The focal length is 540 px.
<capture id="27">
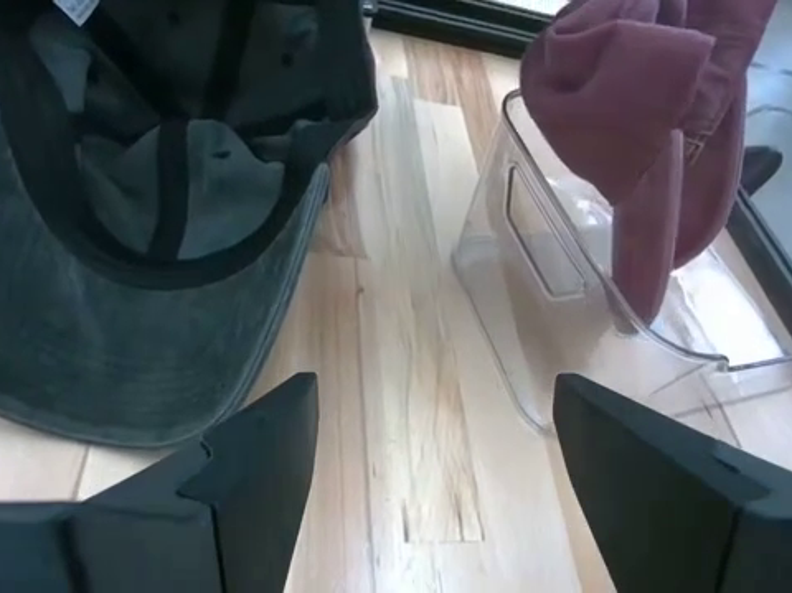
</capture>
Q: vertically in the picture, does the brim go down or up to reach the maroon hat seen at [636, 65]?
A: Up.
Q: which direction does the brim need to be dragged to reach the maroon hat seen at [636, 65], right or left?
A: Right.
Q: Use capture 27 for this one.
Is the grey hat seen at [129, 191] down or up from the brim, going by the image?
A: Up.
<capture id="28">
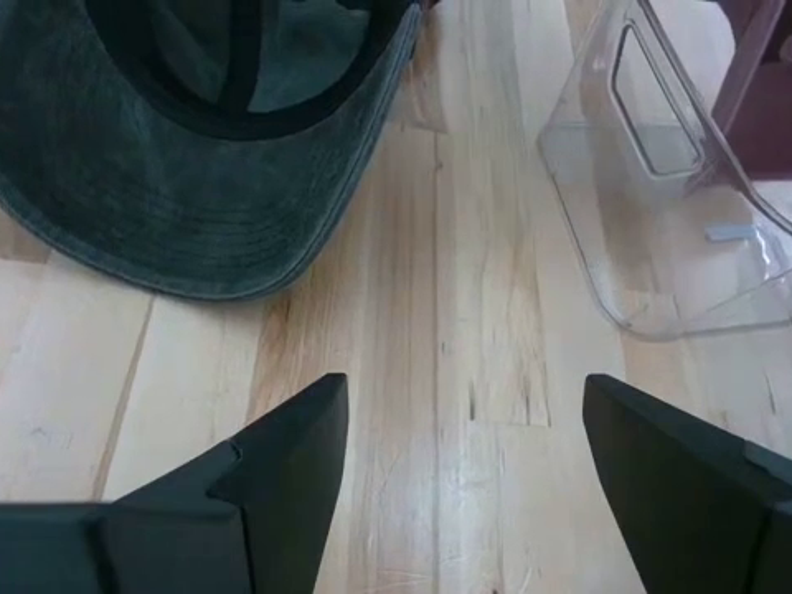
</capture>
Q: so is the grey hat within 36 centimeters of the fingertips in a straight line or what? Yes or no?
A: Yes.
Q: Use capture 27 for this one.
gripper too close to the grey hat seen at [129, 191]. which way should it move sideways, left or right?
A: Right.
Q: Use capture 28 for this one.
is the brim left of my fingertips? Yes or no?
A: Yes.
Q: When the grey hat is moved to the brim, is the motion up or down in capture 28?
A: Down.
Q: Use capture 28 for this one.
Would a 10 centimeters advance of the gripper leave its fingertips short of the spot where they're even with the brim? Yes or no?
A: Yes.
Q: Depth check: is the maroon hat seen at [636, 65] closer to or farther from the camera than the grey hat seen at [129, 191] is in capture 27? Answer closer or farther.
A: Closer.
